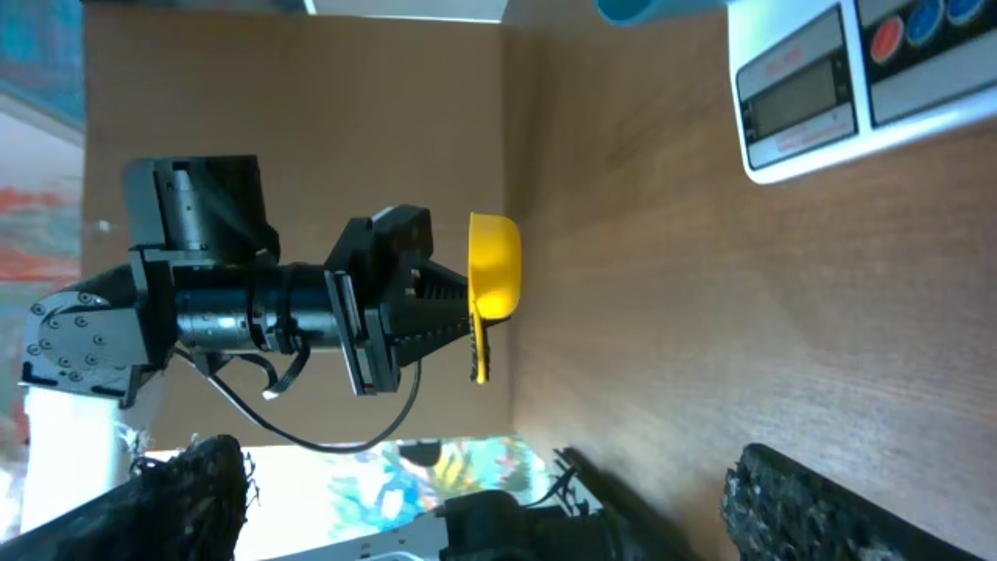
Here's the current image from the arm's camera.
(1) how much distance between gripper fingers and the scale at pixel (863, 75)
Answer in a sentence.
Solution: From the end effector fingertips to the scale at pixel (863, 75) it is 8.7 in.
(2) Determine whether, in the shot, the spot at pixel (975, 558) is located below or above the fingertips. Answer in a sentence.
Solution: The spot at pixel (975, 558) appears below the fingertips in the shot.
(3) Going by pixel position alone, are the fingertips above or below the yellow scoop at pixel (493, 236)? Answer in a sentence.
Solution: The fingertips appear below the yellow scoop at pixel (493, 236) in the image.
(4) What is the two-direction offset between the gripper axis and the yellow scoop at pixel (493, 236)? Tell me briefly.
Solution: Move 0.1 in to the left and 1.1 in down.
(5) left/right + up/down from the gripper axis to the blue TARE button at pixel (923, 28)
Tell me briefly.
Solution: Shift 6.0 in to the right and 3.1 in up.
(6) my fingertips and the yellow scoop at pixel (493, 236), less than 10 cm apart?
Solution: no
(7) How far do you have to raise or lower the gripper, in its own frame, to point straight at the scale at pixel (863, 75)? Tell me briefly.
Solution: You'd move 2.4 in up.
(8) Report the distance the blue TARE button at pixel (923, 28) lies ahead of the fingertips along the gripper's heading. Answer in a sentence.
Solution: Along the tool axis, the blue TARE button at pixel (923, 28) sits beyond the tool tip by 5.2 in.
